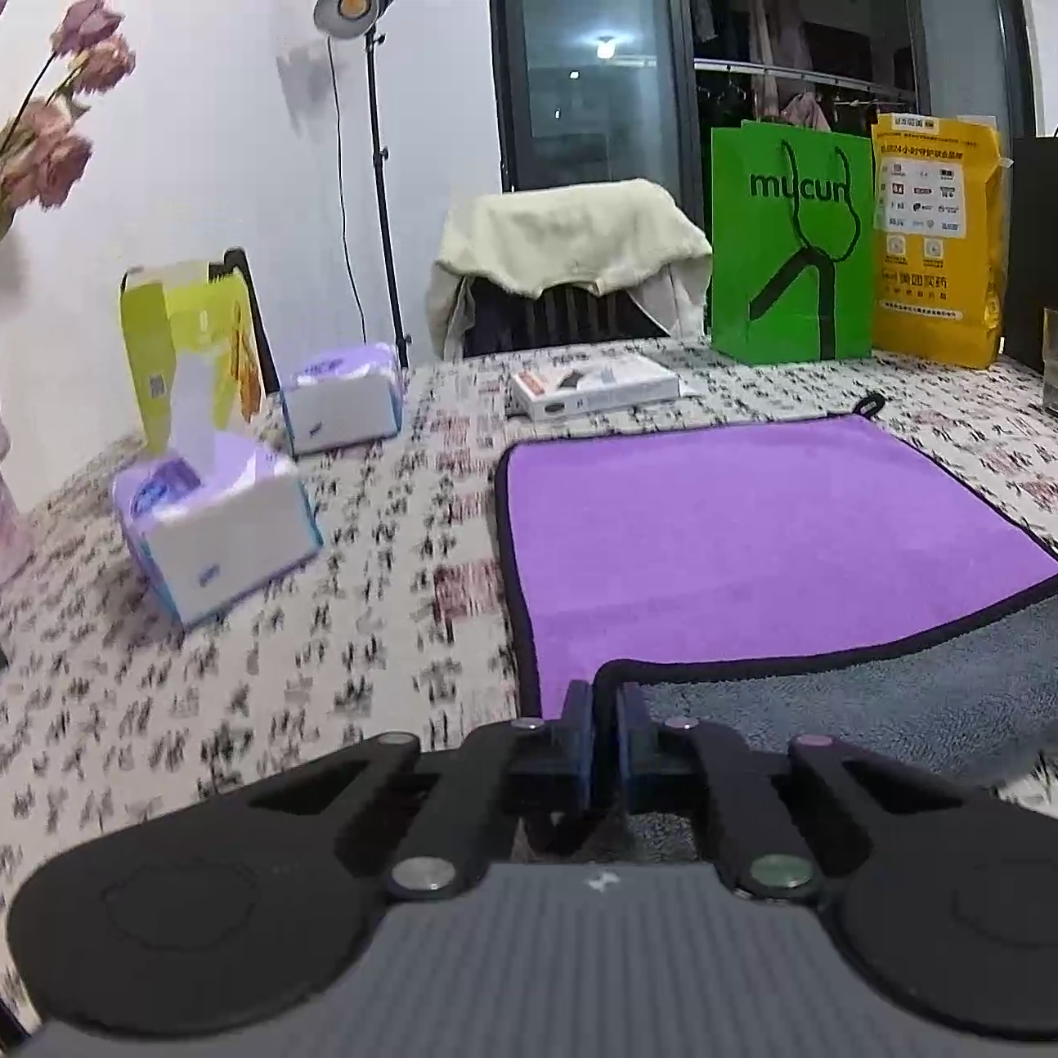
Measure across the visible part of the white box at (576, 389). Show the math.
True span ≈ 14.1 cm
Opposite edges: (516, 399), (676, 374)
Span in the image = sqrt((676 - 516)^2 + (399 - 374)^2) = 162 px
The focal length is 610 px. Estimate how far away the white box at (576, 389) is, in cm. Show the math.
Distance = focal length * true span / span in the image = 610 * 14.1 / 162 = 53.1 cm
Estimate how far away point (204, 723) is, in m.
0.212
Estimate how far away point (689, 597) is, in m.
0.266
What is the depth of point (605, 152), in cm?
181.8
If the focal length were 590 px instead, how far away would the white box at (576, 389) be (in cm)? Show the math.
Distance = focal length * true span / span in the image = 590 * 14.1 / 162 = 51.4 cm
